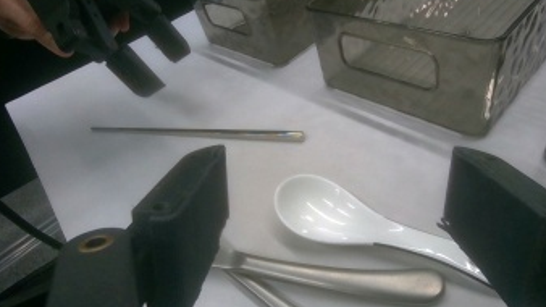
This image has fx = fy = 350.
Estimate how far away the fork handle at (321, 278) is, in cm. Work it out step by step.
Real size ~ 10.5 cm
Endpoints: (244, 272), (444, 290)
Apparent size = sqrt((444 - 244)**2 + (290 - 272)**2) = 201 px
Depth = focal length * real size / apparent size = 350 * 10.5 / 201 = 18.3 cm
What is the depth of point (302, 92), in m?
0.333
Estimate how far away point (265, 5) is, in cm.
32.9
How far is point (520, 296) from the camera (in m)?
0.073
